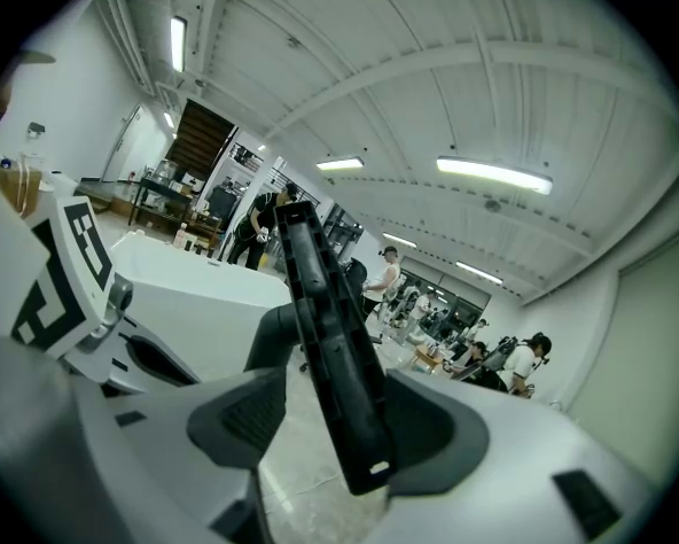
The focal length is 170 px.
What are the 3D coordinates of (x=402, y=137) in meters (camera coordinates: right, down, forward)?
(0.822, -1.774, 1.907)

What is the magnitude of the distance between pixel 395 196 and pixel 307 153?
2.15 metres

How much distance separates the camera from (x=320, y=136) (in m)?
2.71

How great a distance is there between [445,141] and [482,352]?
2.92 meters

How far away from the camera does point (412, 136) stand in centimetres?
179.9

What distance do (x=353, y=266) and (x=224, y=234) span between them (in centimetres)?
367.8

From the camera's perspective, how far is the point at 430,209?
321.6 centimetres

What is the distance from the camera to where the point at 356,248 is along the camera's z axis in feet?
16.86

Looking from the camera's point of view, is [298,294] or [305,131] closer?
[298,294]

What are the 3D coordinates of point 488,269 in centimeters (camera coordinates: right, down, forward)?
(376.9, -12.0, 364.8)

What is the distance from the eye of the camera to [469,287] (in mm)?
4191

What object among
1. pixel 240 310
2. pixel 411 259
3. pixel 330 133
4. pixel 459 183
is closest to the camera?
pixel 240 310

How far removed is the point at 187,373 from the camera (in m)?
0.12

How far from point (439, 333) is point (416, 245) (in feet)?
8.61

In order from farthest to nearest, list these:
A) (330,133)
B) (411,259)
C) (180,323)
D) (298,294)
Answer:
1. (411,259)
2. (330,133)
3. (180,323)
4. (298,294)

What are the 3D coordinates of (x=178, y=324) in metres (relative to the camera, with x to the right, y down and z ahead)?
(-0.891, 0.278, 0.718)

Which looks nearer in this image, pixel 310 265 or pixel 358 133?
pixel 310 265

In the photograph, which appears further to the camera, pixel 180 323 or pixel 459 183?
pixel 459 183

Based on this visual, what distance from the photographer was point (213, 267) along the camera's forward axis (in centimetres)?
119.9

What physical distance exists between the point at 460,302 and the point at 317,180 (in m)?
5.14

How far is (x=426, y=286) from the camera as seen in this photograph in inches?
189.13

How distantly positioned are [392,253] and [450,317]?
9.943 ft

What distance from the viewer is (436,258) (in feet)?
15.59
